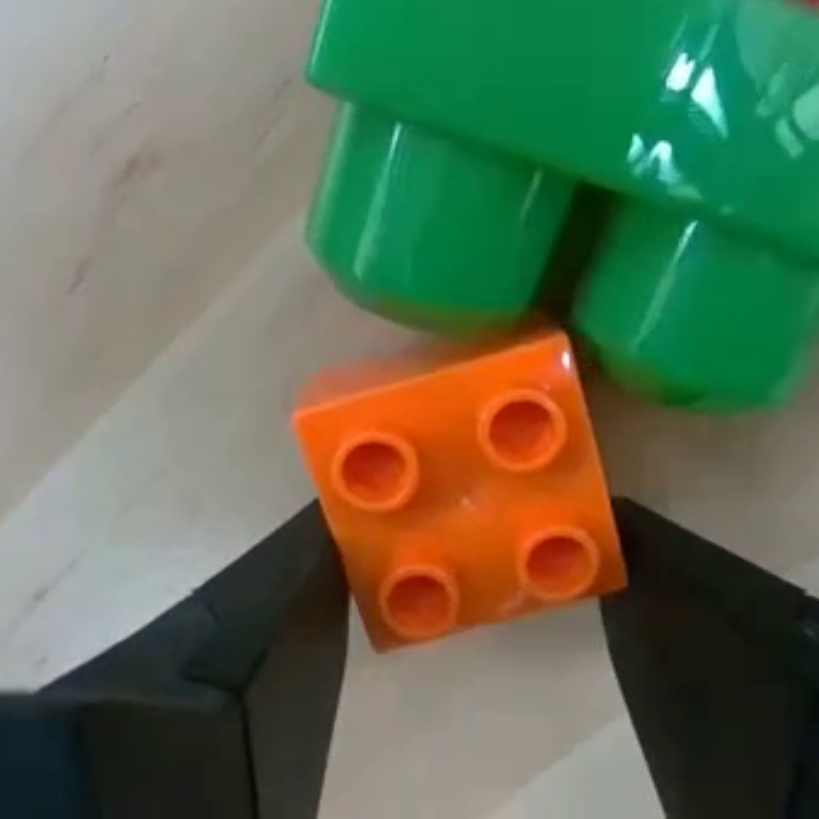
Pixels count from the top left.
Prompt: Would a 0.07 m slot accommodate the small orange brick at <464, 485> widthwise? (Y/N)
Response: Y

